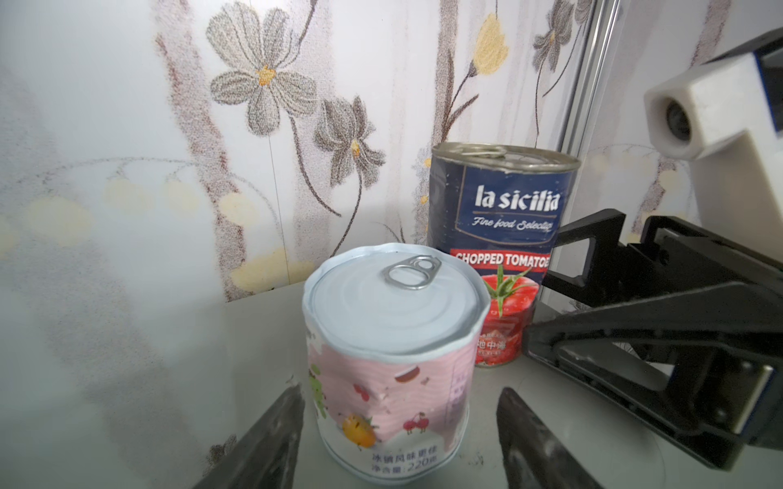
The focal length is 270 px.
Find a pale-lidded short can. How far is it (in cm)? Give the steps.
Pixel: (395, 302)
Opposite edges: (307, 346), (471, 378)
Size in the image = √((471 − 307)² + (378 − 346)²) = 167 px
True size ≈ 5.9 cm
Distance = focal length × true size / size in the image = 270 × 5.9 / 167 = 9.5 cm
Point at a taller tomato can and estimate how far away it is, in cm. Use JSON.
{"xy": [498, 189], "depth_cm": 11.9}
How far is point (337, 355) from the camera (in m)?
0.085
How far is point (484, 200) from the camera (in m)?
0.123
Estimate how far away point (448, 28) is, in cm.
35.8
